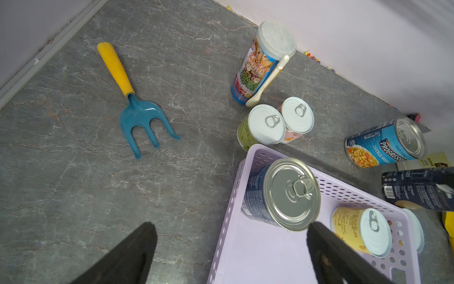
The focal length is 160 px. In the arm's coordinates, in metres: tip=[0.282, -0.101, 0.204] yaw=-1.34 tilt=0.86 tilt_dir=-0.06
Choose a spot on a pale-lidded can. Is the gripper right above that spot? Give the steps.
Pale-lidded can: pixel (281, 201)
Going straight down, the gripper lands at: (192, 211)
Offset right in the picture ≈ 0.093 m
Offset up in the picture ≈ 0.015 m
Picture right, in the arm's axes = (cos(yaw), sin(yaw)) = (cos(-1.34), sin(-1.34)) = (0.229, -0.973)
Picture up, in the arm's axes = (-sin(yaw), cos(yaw)) = (0.973, 0.229)
Move = offset right * picture right + offset up * picture up = 0.093 * (0.229, -0.973) + 0.015 * (0.973, 0.229) = (0.036, -0.087) m
Goal = tip + move = (0.282, -0.101) + (0.036, -0.087) = (0.318, -0.188) m
Length of the move = sqrt(0.036^2 + (-0.087)^2) = 0.094 m
Lined up (within 0.02 m)? 0.094 >= 0.02, so no
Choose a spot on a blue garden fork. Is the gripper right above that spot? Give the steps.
Blue garden fork: pixel (141, 111)
Going straight down, the gripper lands at: (192, 211)
Offset right in the picture ≈ -0.102 m
Offset up in the picture ≈ 0.155 m
Picture right, in the arm's axes = (cos(yaw), sin(yaw)) = (cos(-1.34), sin(-1.34)) = (0.229, -0.973)
Picture up, in the arm's axes = (-sin(yaw), cos(yaw)) = (0.973, 0.229)
Move = offset right * picture right + offset up * picture up = -0.102 * (0.229, -0.973) + 0.155 * (0.973, 0.229) = (0.127, 0.135) m
Goal = tip + move = (0.282, -0.101) + (0.127, 0.135) = (0.409, 0.034) m
Length of the move = sqrt(0.127^2 + 0.135^2) = 0.185 m
Lined up (within 0.02 m)? 0.185 >= 0.02, so no
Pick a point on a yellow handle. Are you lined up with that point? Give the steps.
Yellow handle: pixel (106, 50)
Going straight down, the gripper lands at: (192, 211)
Offset right in the picture ≈ -0.172 m
Offset up in the picture ≈ 0.250 m
Picture right, in the arm's axes = (cos(yaw), sin(yaw)) = (cos(-1.34), sin(-1.34)) = (0.229, -0.973)
Picture up, in the arm's axes = (-sin(yaw), cos(yaw)) = (0.973, 0.229)
Move = offset right * picture right + offset up * picture up = -0.172 * (0.229, -0.973) + 0.250 * (0.973, 0.229) = (0.204, 0.225) m
Goal = tip + move = (0.282, -0.101) + (0.204, 0.225) = (0.486, 0.124) m
Length of the move = sqrt(0.204^2 + 0.225^2) = 0.304 m
Lined up (within 0.02 m)? 0.304 >= 0.02, so no
